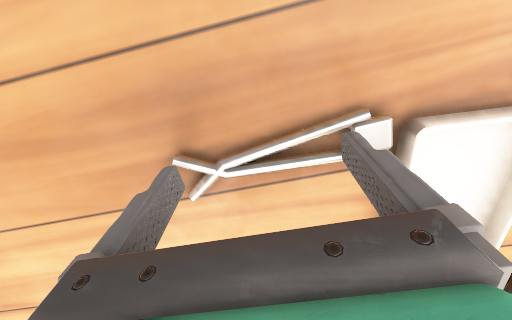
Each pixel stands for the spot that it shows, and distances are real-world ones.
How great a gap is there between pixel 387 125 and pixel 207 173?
132 mm

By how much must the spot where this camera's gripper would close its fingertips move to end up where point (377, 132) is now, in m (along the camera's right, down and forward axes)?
(0.081, -0.020, 0.000)

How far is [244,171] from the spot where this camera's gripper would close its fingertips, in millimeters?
24

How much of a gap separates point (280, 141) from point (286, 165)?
2.0 centimetres

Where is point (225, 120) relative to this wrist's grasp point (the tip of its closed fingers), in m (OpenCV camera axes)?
(-0.024, -0.031, 0.012)

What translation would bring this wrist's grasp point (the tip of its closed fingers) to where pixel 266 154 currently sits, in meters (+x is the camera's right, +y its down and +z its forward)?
(0.007, -0.006, 0.014)

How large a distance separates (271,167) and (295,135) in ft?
0.100

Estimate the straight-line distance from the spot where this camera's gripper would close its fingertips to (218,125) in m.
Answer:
0.042

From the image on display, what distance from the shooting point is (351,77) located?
149 mm

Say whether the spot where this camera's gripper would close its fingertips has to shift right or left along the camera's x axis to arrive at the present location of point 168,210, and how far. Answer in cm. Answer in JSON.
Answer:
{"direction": "left", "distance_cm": 5.4}

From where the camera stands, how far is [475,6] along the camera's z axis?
0.130 meters

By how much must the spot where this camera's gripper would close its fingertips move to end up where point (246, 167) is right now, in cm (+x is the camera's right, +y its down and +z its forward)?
(-0.9, 0.4, 2.1)

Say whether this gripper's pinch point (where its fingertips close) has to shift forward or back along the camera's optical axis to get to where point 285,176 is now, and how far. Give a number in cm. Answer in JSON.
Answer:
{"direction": "forward", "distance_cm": 3.4}

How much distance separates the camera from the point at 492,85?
15.0 cm

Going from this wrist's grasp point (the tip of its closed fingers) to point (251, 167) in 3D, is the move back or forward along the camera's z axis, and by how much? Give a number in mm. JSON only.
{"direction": "forward", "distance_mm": 20}

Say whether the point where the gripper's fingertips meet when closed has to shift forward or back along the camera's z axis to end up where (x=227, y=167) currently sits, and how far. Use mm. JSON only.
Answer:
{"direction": "forward", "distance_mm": 19}

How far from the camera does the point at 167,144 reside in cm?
17.4

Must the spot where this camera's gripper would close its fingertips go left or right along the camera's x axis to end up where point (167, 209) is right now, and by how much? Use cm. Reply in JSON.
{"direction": "left", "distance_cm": 5.4}

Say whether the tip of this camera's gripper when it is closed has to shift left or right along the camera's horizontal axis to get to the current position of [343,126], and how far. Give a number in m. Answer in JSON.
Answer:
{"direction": "right", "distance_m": 0.059}

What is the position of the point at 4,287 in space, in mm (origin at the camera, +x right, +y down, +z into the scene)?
(-295, 150, 263)
